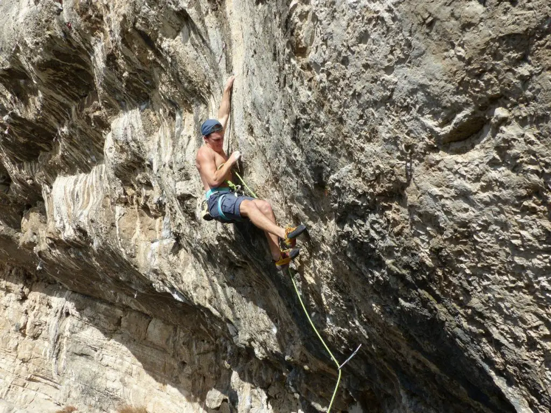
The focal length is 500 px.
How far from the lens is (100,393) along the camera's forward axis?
32.3 feet

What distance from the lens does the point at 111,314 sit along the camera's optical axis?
1004 cm

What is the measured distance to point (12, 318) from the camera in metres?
12.1

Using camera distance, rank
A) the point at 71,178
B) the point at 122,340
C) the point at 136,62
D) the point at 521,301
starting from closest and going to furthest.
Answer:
the point at 521,301 < the point at 136,62 < the point at 71,178 < the point at 122,340

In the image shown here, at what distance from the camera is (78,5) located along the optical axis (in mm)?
5750

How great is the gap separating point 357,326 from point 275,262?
0.91 m

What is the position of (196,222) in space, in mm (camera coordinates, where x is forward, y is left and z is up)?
(5602, 882, -182)

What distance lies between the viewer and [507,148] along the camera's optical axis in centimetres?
260

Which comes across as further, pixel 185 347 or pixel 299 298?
pixel 185 347

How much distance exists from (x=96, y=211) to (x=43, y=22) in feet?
8.44

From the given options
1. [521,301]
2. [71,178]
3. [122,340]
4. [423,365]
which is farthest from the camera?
[122,340]

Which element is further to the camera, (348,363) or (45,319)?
(45,319)

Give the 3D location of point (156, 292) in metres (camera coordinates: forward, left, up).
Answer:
(7.49, 1.77, -1.28)

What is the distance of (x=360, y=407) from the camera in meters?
5.27

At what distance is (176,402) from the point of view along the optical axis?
340 inches

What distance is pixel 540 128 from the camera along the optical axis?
2439mm

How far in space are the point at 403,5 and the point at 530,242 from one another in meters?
1.43

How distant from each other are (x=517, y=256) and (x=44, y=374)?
11.1m

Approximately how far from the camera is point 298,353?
5336 millimetres

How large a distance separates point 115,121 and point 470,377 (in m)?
5.10

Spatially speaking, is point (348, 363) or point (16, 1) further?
point (16, 1)

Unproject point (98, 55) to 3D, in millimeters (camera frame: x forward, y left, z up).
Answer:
(5965, 2093, 1793)

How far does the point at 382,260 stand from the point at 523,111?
1.40m
